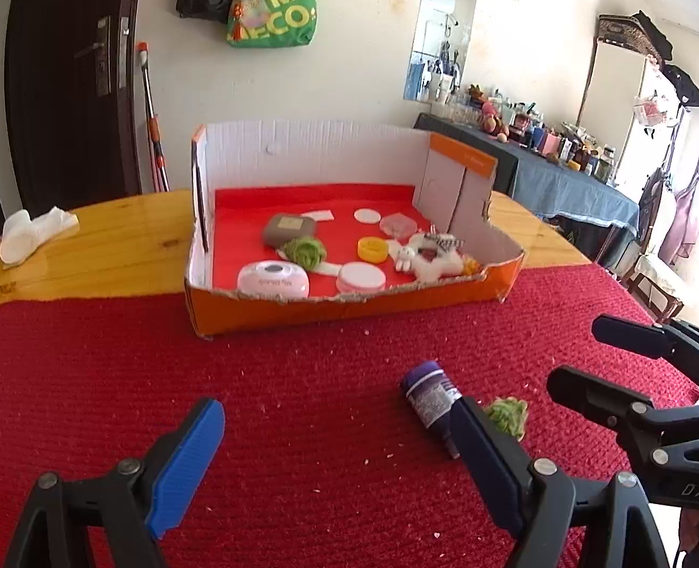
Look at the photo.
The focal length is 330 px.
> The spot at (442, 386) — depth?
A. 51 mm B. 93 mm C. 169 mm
C. 169 mm
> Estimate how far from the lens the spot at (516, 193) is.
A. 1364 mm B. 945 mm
B. 945 mm
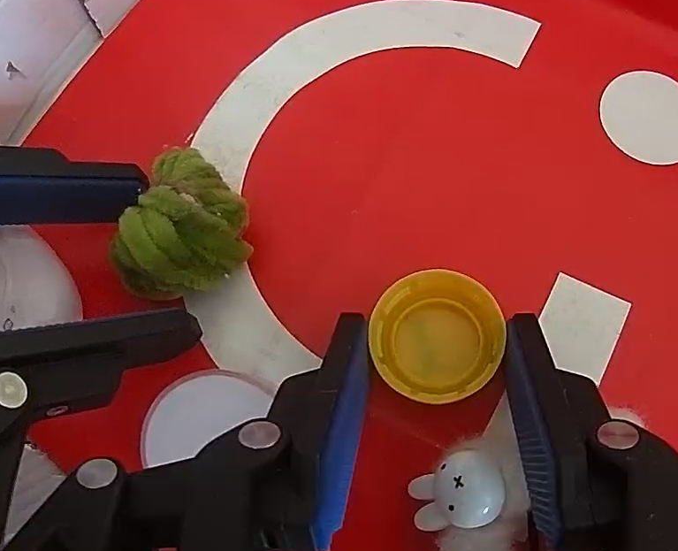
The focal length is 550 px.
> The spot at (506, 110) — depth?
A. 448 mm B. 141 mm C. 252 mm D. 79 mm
B. 141 mm
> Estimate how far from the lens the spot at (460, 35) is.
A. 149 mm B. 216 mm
A. 149 mm
